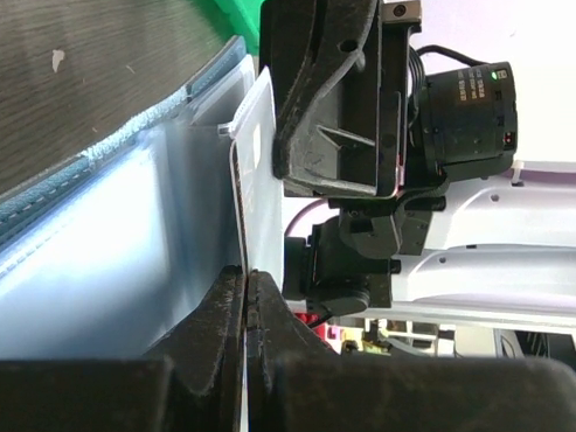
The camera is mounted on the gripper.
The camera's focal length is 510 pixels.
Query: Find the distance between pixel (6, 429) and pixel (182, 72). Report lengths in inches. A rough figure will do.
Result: 12 inches
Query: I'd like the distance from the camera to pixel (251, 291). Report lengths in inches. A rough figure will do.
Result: 5 inches
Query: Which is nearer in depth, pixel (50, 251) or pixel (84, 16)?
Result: pixel (50, 251)
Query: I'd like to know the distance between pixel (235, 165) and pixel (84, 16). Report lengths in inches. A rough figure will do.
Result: 5 inches
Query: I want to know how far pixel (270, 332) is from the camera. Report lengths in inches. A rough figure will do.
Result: 4 inches
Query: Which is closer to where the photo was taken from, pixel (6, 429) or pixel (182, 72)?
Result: pixel (6, 429)
